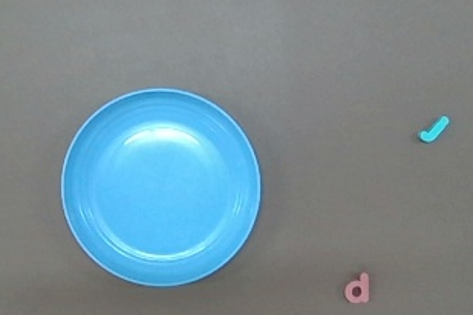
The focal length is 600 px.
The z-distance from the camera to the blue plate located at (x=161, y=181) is 0.61 meters.
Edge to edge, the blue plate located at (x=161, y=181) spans 0.20 meters.
